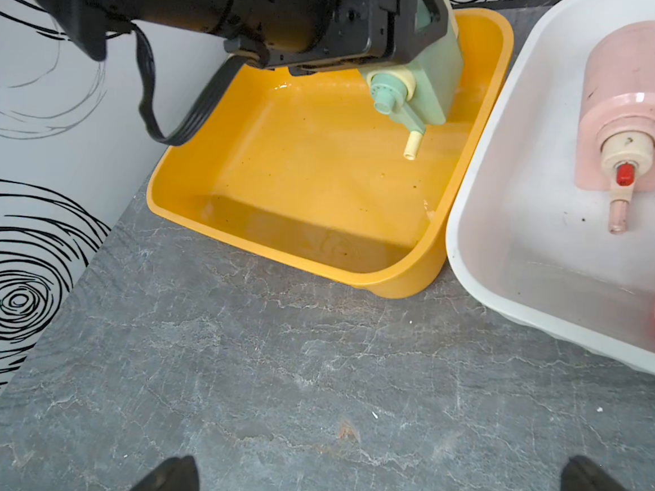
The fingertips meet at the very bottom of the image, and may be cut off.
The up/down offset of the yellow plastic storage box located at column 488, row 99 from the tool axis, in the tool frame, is 63 mm up.
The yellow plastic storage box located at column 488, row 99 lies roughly 251 mm from the fingertips.
